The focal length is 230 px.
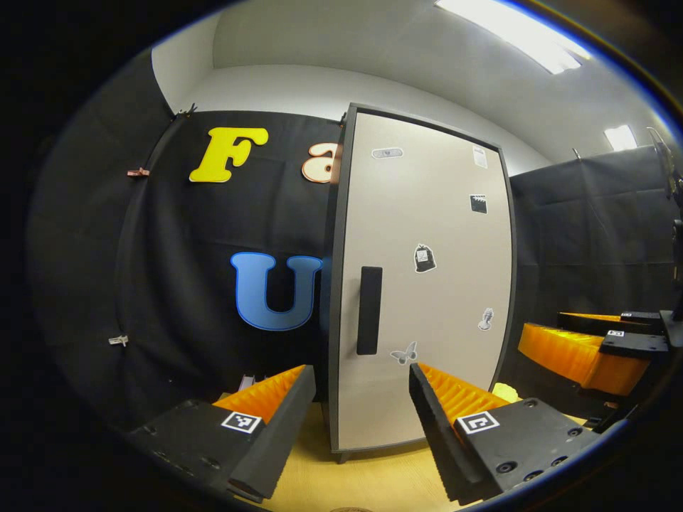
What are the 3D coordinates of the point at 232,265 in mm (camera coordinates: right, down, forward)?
(-375, 36, 716)

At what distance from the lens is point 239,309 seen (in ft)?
2.311

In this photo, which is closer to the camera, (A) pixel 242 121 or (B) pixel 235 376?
(B) pixel 235 376

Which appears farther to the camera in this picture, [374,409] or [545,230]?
[545,230]

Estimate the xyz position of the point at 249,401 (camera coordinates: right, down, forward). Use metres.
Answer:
(-0.051, 0.086, 0.089)

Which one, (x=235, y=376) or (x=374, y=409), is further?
(x=235, y=376)

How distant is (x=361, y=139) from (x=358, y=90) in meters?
1.126

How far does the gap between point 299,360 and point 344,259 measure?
58.8 centimetres

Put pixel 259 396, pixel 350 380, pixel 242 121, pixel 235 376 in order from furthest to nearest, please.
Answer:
pixel 242 121
pixel 235 376
pixel 350 380
pixel 259 396

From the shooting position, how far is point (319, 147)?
0.884 m

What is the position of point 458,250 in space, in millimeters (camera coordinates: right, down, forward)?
(206, -11, 364)

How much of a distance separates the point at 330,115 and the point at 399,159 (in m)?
0.855

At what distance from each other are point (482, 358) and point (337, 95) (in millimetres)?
1459

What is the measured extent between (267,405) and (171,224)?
33.79 inches

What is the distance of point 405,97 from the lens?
3.643 feet

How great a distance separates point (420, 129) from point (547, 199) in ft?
3.644

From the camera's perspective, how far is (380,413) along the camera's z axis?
331 mm

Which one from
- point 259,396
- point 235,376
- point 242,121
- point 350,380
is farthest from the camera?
point 242,121

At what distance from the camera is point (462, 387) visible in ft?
0.313

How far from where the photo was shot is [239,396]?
0.304ft

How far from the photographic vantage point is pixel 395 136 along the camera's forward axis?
375mm

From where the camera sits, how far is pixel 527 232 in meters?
0.985

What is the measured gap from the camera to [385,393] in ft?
1.095
